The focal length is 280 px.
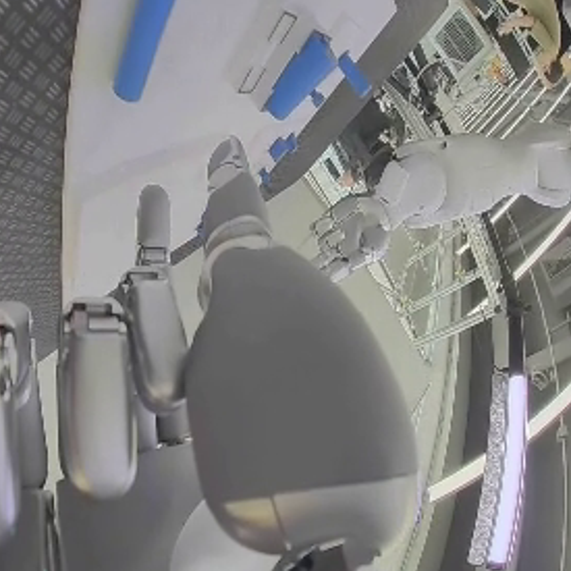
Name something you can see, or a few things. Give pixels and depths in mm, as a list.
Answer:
- bar [148, 30]: 80 mm

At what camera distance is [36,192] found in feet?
0.35

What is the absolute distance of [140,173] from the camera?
6.98 inches

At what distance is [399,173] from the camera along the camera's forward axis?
1.492 feet

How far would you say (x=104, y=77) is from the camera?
9.3cm

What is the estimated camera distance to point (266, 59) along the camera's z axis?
0.17 m

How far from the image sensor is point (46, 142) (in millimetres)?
94

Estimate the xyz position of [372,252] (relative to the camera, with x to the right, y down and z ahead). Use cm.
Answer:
(14.4, -4.2, 46.0)

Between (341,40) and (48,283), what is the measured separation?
34.5 cm

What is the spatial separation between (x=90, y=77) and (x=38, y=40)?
2.9 centimetres

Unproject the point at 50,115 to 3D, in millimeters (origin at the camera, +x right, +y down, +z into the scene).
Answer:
(-101, -64, 86)

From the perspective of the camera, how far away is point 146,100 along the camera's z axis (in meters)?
0.13

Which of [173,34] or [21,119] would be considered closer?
[21,119]

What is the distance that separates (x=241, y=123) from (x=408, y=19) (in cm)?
35.5

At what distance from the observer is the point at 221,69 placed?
15.7 centimetres

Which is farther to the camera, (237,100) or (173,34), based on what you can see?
(237,100)

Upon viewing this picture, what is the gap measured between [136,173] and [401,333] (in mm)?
1442

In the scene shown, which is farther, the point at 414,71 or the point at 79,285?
the point at 414,71
